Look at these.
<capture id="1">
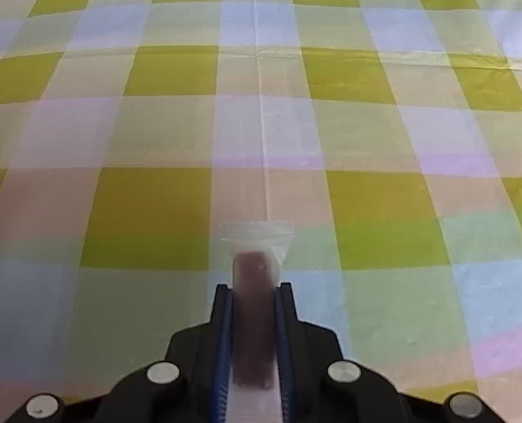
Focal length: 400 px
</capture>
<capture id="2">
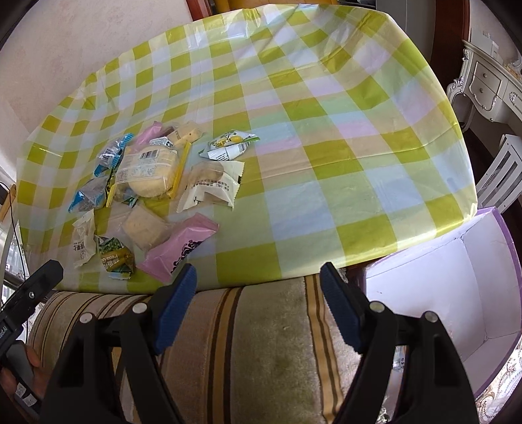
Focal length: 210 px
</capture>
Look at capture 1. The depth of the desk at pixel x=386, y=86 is 0.239 m.
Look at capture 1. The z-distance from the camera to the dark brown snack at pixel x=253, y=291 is 0.117 m.
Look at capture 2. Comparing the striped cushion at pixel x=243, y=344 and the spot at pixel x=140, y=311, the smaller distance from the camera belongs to the spot at pixel x=140, y=311.
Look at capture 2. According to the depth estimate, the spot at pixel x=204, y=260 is 0.183 m from the camera.
